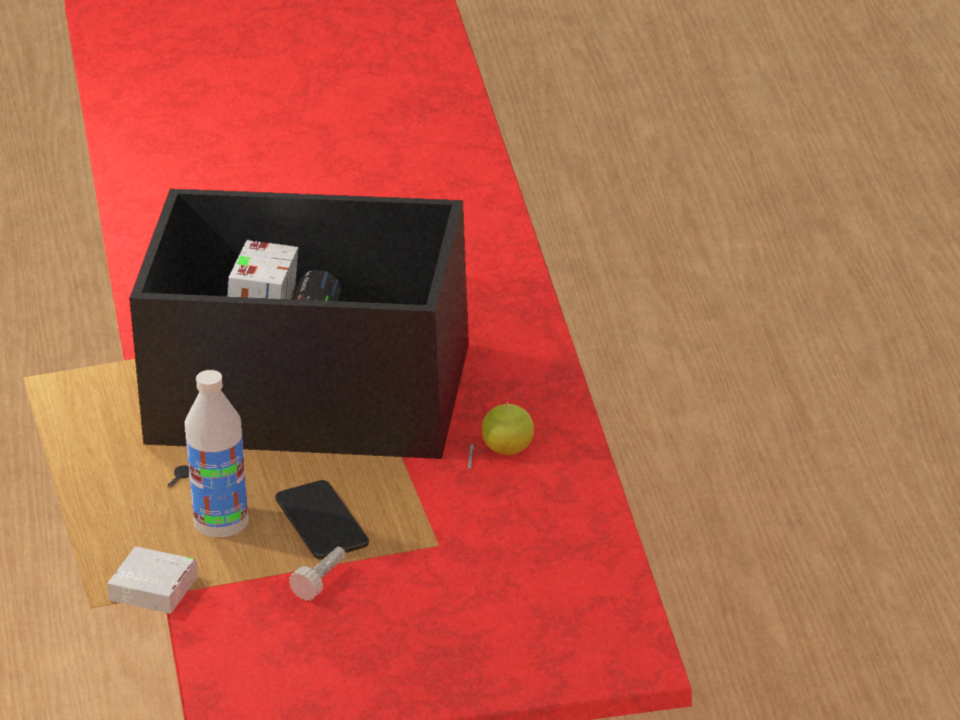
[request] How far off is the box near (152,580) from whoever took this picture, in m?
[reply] roughly 4.65 meters
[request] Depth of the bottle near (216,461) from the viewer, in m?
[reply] roughly 4.70 meters
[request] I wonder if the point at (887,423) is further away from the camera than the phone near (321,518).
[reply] yes
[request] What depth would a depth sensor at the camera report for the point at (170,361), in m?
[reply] roughly 4.86 meters
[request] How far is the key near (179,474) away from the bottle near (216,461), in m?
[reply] roughly 0.18 meters
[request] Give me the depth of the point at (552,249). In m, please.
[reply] roughly 6.82 meters
